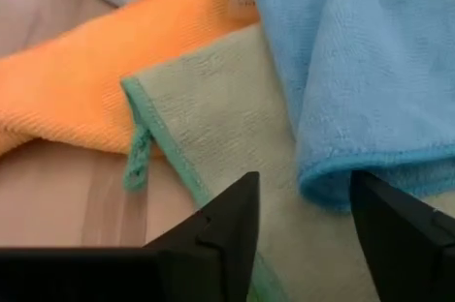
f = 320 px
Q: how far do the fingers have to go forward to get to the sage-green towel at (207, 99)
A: 4.1 cm.
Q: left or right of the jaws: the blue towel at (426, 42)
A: Right.
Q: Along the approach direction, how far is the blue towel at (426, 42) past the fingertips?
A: 3.9 cm.
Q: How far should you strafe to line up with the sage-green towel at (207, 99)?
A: Left: 4.0 cm.
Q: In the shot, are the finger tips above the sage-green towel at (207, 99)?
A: No.
